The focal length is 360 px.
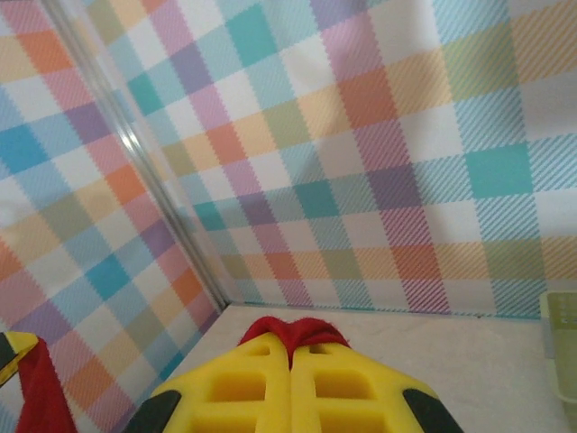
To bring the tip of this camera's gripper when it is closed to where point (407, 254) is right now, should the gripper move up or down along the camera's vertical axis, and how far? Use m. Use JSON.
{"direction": "down", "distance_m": 0.042}

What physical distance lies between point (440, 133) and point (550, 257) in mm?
287

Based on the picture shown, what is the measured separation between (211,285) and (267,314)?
22.9 cm

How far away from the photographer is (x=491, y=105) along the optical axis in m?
0.529

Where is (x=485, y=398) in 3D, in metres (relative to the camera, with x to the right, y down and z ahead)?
(0.323, 0.290, 0.563)

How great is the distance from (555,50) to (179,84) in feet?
2.238

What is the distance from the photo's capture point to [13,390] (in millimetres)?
704

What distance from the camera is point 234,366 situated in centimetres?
7.2

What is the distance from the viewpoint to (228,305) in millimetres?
1160

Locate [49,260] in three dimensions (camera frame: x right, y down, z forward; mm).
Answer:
(-523, 94, 780)

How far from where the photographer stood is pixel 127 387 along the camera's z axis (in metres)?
0.890

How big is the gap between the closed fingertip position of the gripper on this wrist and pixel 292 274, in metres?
0.860

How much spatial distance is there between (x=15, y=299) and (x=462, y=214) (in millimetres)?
897

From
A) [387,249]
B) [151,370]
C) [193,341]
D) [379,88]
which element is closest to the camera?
[379,88]

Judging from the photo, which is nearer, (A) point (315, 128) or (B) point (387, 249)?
(A) point (315, 128)

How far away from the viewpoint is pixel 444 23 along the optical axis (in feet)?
1.657

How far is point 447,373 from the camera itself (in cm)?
62.6

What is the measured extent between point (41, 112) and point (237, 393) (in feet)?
3.101

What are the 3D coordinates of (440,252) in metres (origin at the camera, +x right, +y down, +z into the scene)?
(0.309, 0.068, 0.698)

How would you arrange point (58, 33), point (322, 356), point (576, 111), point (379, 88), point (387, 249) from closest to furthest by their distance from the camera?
1. point (322, 356)
2. point (576, 111)
3. point (379, 88)
4. point (387, 249)
5. point (58, 33)

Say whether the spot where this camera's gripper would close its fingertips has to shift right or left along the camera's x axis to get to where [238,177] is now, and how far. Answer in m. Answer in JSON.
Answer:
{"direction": "left", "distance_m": 0.112}

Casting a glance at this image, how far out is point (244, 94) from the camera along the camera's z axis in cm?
72.5

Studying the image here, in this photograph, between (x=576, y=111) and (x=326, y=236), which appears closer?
(x=576, y=111)

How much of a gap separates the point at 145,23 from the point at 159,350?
0.812 m

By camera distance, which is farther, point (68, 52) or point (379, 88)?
point (68, 52)

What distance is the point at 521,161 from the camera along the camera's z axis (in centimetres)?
54.8

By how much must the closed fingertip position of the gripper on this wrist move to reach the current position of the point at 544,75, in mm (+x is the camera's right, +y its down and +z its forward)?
(355, -231, 389)
